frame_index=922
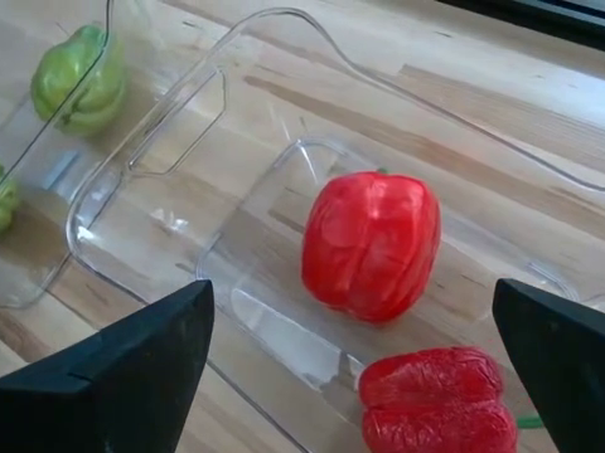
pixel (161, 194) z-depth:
32.6 centimetres.
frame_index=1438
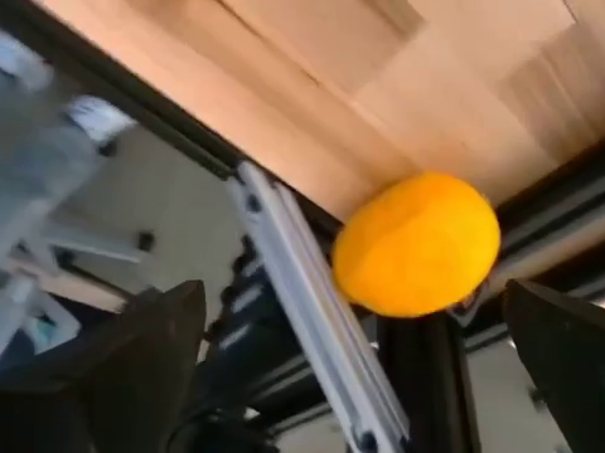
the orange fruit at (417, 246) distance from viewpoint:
17.3 centimetres.
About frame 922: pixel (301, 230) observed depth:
29.1 centimetres.
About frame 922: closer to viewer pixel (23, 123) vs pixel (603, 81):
Pixel (603, 81).
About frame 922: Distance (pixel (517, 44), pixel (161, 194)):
30.3 centimetres.
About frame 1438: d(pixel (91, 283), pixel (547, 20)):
149.4 centimetres.
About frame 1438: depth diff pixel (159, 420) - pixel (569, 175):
-9.1 centimetres.
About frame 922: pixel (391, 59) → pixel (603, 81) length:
15.7 centimetres.
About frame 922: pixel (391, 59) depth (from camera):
32.9 centimetres.
